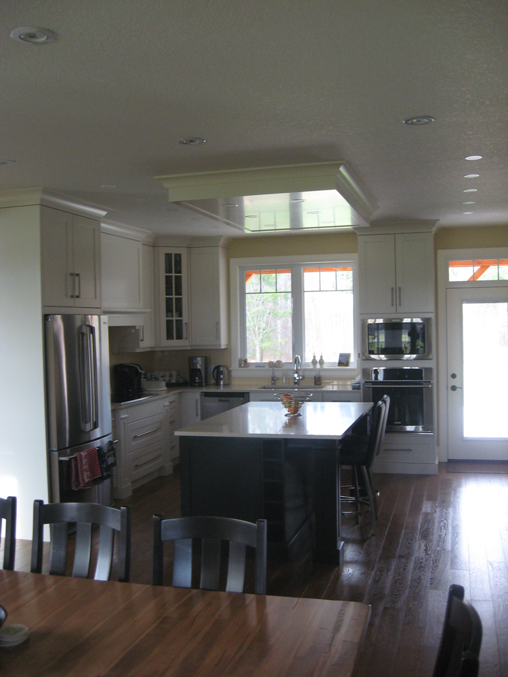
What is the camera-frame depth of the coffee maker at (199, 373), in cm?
739.1
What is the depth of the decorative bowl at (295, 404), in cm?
467.6
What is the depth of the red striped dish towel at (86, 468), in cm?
478.9
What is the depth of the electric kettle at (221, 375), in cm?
741.0
